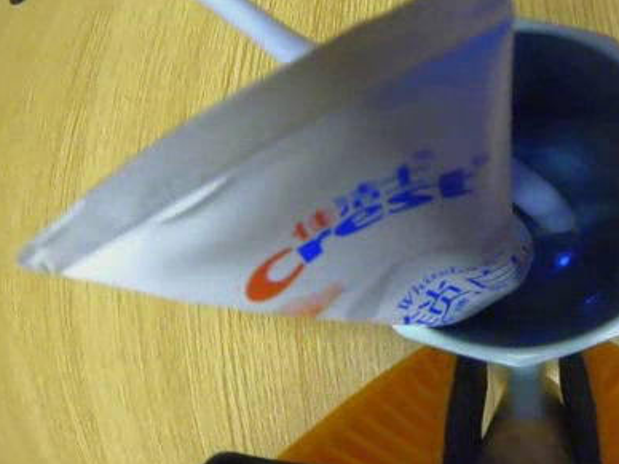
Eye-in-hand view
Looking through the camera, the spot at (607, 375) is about 10.4 centimetres away.
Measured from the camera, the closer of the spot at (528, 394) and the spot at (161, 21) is the spot at (528, 394).
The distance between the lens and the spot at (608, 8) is 21.3 centimetres.
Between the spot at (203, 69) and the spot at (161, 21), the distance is 7.6 centimetres.
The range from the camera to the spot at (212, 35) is 33.1 centimetres.
